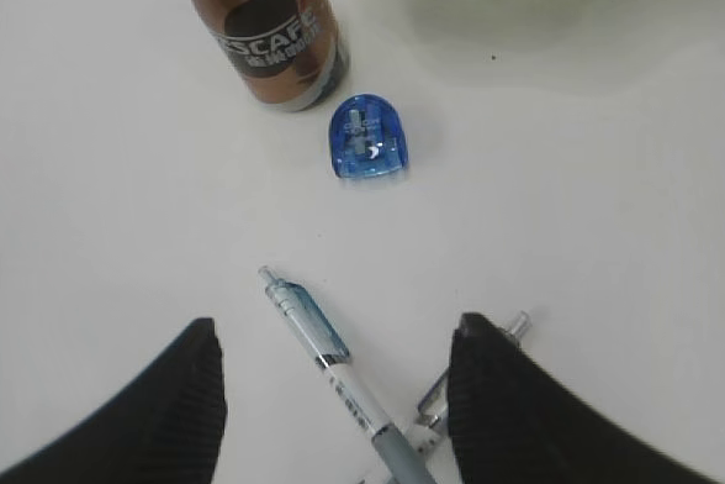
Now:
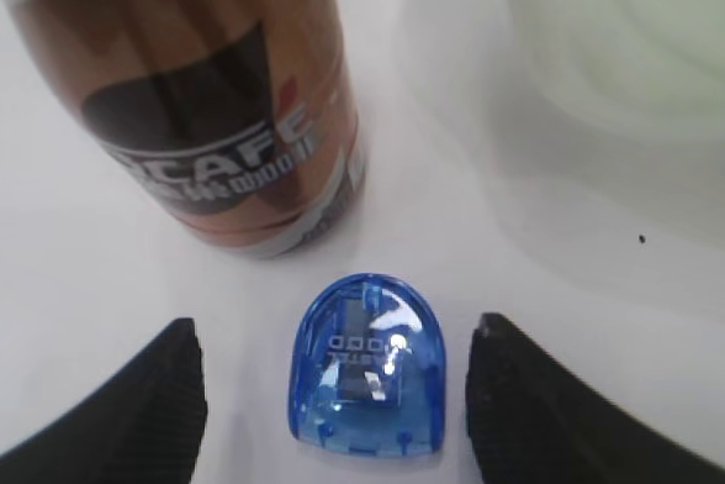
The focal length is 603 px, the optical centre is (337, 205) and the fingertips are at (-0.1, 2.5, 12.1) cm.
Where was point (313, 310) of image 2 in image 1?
[335, 119]
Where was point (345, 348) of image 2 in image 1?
[354, 132]
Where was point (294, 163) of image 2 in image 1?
[311, 38]
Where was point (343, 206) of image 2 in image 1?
[340, 74]
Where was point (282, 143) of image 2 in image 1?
[304, 27]
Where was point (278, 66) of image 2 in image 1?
out of view
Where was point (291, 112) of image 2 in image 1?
[305, 10]
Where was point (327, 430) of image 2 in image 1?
[352, 169]
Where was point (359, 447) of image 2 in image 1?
[369, 174]
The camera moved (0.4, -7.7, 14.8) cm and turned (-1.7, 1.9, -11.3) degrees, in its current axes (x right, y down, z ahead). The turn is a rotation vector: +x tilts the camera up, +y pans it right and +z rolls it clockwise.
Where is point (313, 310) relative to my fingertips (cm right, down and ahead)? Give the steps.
Match in image 1: (335, 119)
Lens distortion: small
Without the rotation = (335, 119) rotated by (1.7, -1.9, 11.3) degrees = (334, 100)
Shift in y = 100 - 310 = -210 px
Pixels from centre = 100 - 205 = -105 px
Depth = (focal length × move down - pixels from centre × move ahead) / shift = (603 × (-7.7) - (-105) × 14.8) / (-210) = (-4643.1 - (-1554)) / (-210) = -3089.1 / (-210) = 14.7 cm
Right of the camera = (x - centre x) × depth / focal length = (313 - 337) × 14.7 / 603 = -0.6 cm
Down from the camera = (y - centre y) × depth / focal length = (310 - 205) × 14.7 / 603 = 2.6 cm
Offset = (right, down, depth) - fingertips = (-0.6, 2.6, 14.7) - (-0.1, 2.5, 12.1) = (-0.5, 0.1, 2.6) cm
Between the fingers? no
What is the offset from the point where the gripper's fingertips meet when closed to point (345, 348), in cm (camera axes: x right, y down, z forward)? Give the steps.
Match in image 1: (354, 132)
Lens distortion: small
Without the rotation = (354, 132) rotated by (1.7, -1.9, 11.3) degrees = (350, 117)
Shift in y = 117 - 348 = -231 px
Pixels from centre = 117 - 205 = -88 px
Depth = (focal length × move down - pixels from centre × move ahead) / shift = (603 × (-7.7) - (-88) × 14.8) / (-231) = (-4643.1 - (-1302.4)) / (-231) = -3340.7 / (-231) = 14.5 cm
Right of the camera = (x - centre x) × depth / focal length = (345 - 337) × 14.5 / 603 = 0.2 cm
Down from the camera = (y - centre y) × depth / focal length = (348 - 205) × 14.5 / 603 = 3.4 cm
Offset = (right, down, depth) - fingertips = (0.2, 3.4, 14.5) - (-0.1, 2.5, 12.1) = (0.3, 0.9, 2.4) cm
Between the fingers? no
